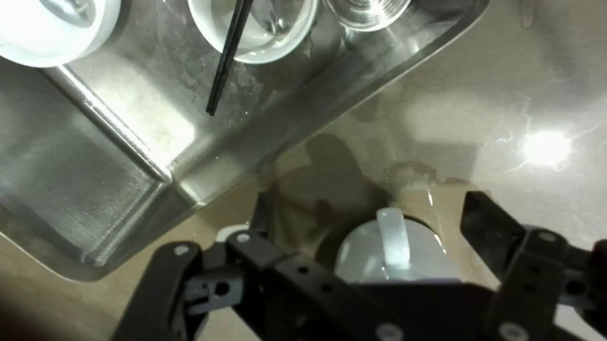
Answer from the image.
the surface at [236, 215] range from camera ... 252 mm
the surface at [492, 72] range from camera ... 190 mm
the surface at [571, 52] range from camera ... 181 mm
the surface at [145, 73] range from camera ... 401 mm
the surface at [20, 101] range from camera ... 359 mm
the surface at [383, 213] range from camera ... 184 mm
